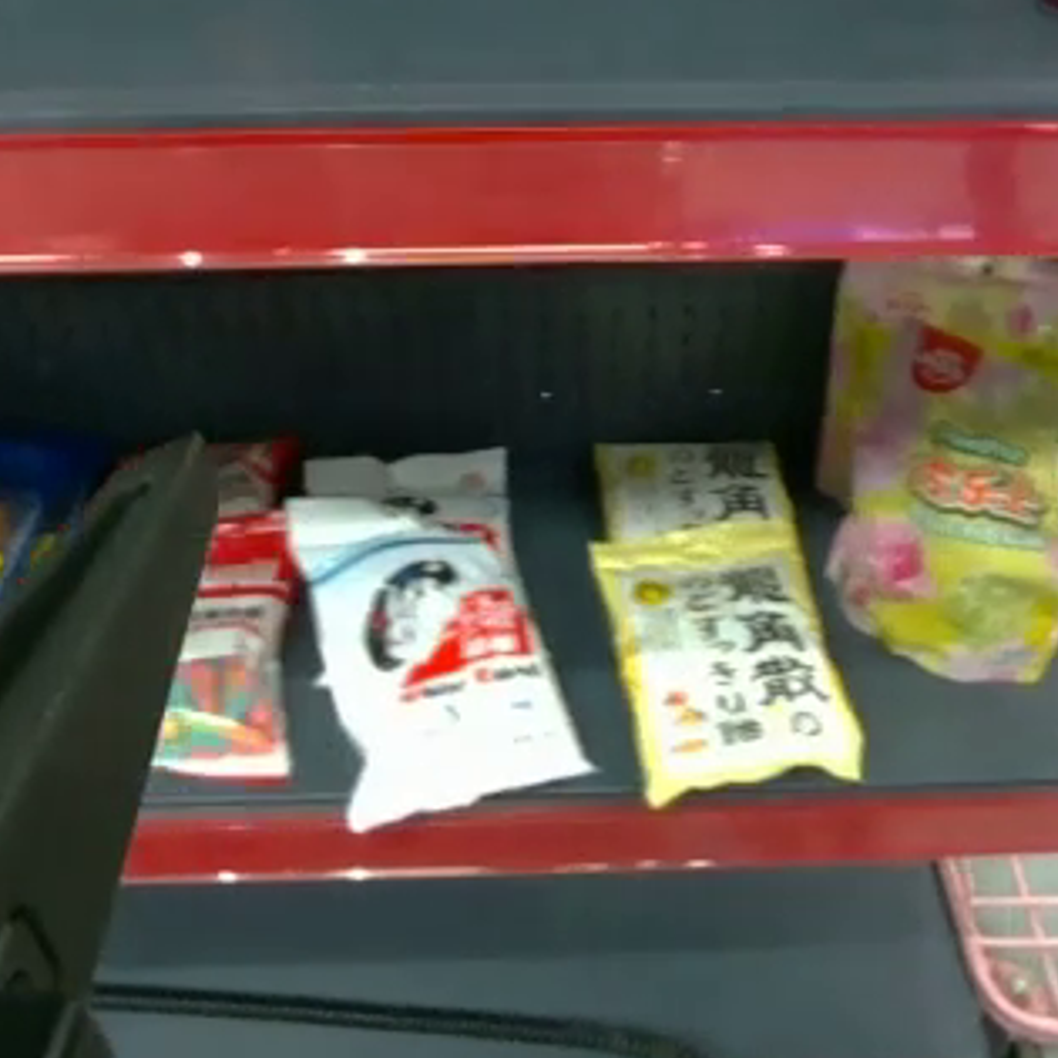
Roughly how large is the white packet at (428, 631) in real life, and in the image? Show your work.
True size ≈ 17.5 cm
Edge pixels: (399, 512), (471, 802)
Size in the image = √((471 - 399)² + (802 - 512)²) = 299 px
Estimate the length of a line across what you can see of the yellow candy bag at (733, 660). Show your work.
True size ≈ 11.9 cm
Edge pixels: (624, 685), (821, 641)
Size in the image = √((821 - 624)² + (685 - 641)²) = 202 px
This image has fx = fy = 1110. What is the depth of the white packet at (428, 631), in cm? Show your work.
Depth = focal length · true size / size in the image = 1110 · 17.5 / 299 = 65.0 cm
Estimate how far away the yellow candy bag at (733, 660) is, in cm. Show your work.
Depth = focal length · true size / size in the image = 1110 · 11.9 / 202 = 65.4 cm
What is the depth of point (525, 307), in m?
0.70
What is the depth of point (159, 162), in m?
0.32
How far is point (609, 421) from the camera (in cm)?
76.7
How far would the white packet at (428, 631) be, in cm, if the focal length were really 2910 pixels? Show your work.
Depth = focal length · true size / size in the image = 2910 · 17.5 / 299 = 170.3 cm
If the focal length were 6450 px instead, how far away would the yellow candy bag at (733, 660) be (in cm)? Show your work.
Depth = focal length · true size / size in the image = 6450 · 11.9 / 202 = 380.0 cm
